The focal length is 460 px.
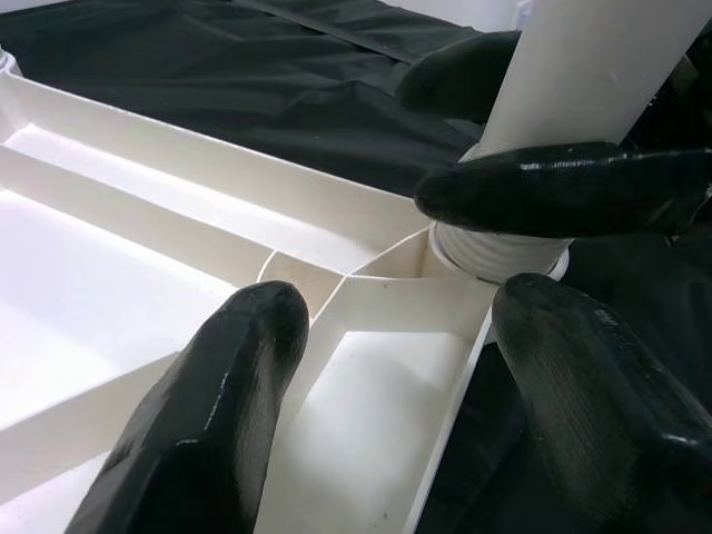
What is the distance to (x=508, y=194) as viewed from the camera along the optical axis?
0.350ft

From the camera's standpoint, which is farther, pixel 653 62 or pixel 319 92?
pixel 319 92

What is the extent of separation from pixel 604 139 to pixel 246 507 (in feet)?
0.36

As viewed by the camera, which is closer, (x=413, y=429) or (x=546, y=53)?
(x=546, y=53)

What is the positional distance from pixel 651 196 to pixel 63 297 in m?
0.24

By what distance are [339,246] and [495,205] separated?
139 mm

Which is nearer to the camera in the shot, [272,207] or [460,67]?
[460,67]

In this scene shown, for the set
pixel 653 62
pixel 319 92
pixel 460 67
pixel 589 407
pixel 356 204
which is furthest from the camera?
pixel 319 92

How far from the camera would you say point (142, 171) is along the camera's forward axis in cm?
27.5

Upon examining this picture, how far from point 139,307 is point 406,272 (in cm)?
12.6

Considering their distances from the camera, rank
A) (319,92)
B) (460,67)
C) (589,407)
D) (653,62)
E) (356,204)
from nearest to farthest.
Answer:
(589,407) → (653,62) → (460,67) → (356,204) → (319,92)

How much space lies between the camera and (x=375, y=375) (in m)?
0.19

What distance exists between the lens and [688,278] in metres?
0.26

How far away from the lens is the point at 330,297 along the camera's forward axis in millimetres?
183

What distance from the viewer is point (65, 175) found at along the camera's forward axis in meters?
0.23

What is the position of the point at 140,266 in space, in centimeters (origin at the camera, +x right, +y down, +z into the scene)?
(-11.1, -0.1, 22.8)

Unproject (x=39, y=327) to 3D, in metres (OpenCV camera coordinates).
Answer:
(-0.144, 0.026, 0.200)

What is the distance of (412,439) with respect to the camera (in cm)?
16.9

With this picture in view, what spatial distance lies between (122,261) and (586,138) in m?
0.22

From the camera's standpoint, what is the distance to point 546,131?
0.359 feet

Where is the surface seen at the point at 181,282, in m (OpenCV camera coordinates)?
(-0.086, 0.006, 0.216)

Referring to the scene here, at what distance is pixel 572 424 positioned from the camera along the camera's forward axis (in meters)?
0.07

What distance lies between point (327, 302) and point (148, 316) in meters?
0.09
